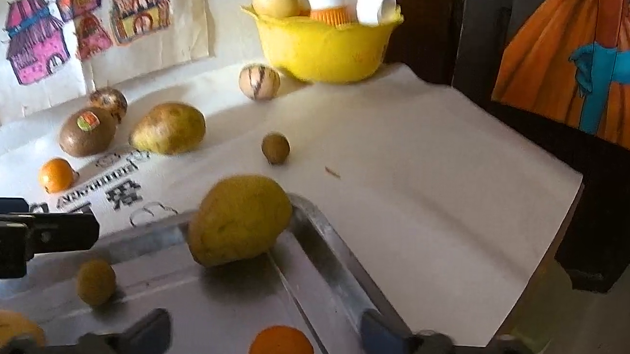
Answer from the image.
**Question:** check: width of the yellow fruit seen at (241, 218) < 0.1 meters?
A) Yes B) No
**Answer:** A) Yes

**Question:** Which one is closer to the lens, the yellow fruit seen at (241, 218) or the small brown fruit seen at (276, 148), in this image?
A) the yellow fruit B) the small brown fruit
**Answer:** A) the yellow fruit

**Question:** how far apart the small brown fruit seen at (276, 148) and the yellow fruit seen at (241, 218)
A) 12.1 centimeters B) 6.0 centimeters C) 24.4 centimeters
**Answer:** A) 12.1 centimeters

